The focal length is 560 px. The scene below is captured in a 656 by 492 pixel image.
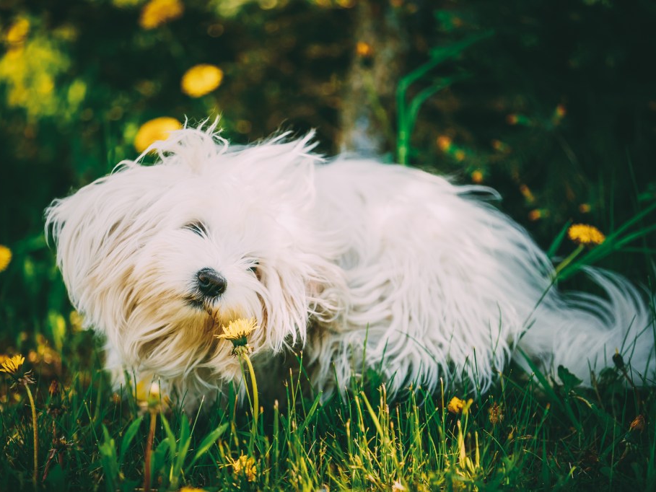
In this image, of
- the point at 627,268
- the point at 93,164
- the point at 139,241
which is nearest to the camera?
the point at 139,241

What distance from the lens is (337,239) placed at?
5.76 feet

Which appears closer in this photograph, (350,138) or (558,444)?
(558,444)

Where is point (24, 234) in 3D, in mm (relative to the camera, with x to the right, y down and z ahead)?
(-1514, -56, 2766)

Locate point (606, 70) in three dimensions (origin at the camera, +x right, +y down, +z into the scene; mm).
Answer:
(1105, -697, 2261)

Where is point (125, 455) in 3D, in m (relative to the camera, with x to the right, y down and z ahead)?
(-0.52, 0.54, 1.44)

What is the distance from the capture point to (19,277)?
8.04 ft

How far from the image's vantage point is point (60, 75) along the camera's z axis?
3.40 m

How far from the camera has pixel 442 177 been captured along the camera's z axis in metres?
2.26

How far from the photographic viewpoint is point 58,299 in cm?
232

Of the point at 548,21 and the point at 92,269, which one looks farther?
the point at 548,21

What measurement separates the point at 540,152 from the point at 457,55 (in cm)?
53

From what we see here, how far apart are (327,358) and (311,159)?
0.62 metres

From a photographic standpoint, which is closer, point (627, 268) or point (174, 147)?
point (174, 147)

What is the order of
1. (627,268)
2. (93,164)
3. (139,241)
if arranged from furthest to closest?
(93,164) → (627,268) → (139,241)

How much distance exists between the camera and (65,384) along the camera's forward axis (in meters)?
1.89

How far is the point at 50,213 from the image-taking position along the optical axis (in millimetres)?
1624

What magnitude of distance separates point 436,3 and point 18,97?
2.54 meters

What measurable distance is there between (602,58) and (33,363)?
7.88ft

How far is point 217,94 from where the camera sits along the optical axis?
2875mm

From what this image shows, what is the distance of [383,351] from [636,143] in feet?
4.83

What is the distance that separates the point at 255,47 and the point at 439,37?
2.99 ft

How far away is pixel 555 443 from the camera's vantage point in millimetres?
1450
